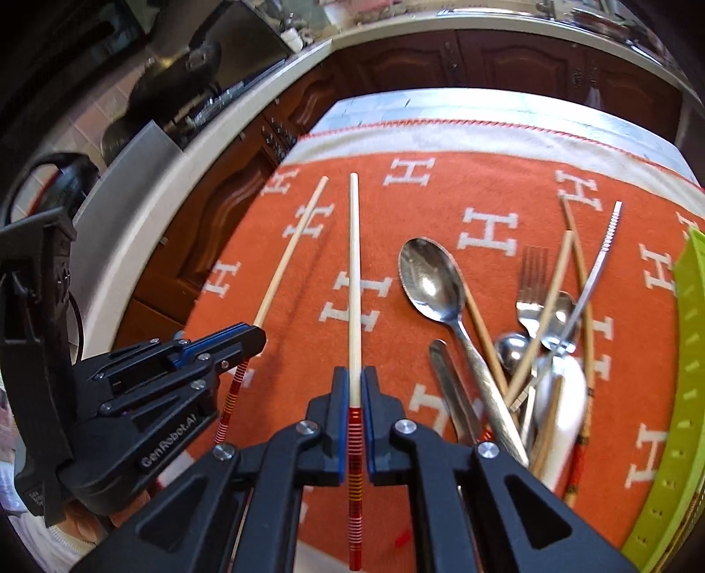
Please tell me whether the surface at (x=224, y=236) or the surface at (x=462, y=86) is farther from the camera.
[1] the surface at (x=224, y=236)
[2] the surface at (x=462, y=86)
[2]
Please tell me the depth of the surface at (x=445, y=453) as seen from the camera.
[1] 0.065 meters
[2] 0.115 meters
[1]
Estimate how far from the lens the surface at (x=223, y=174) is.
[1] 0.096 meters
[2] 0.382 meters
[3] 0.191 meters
[2]
